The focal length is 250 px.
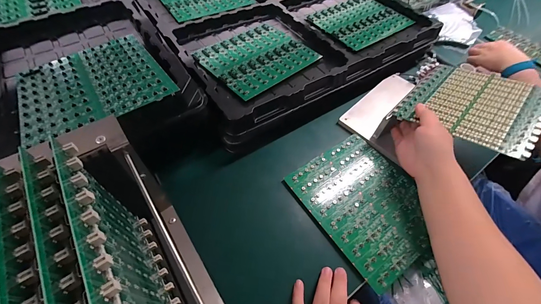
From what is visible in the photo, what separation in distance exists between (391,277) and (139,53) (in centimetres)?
46.6

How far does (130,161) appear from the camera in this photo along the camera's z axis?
23.1 centimetres

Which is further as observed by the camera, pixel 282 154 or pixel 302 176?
pixel 282 154

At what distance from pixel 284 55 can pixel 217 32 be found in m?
0.164

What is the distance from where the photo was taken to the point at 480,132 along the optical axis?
0.347 meters

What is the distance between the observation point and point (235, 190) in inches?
15.75

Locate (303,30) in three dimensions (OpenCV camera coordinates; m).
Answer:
(0.071, -0.260, 0.531)

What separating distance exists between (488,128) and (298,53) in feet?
1.085

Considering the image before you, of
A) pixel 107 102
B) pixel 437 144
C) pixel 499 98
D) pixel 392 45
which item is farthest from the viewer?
pixel 392 45

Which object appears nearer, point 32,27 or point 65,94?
point 65,94

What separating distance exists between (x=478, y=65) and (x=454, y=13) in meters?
0.237

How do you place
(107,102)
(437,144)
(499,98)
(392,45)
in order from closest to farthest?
(107,102), (437,144), (499,98), (392,45)

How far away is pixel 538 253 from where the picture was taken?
21.03 inches

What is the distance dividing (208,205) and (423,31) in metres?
0.552

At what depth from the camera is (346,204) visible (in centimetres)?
37.4

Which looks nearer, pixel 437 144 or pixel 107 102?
pixel 107 102

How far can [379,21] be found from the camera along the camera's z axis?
57.3cm

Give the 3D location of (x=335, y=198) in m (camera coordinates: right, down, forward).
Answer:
(0.099, 0.071, 0.380)

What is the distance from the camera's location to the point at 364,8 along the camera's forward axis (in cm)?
60.8

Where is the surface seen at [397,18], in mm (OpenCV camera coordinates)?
(297, -312, 581)

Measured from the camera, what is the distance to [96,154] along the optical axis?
0.737 ft

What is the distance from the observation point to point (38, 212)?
15.9 centimetres

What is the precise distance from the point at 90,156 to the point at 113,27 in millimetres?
322
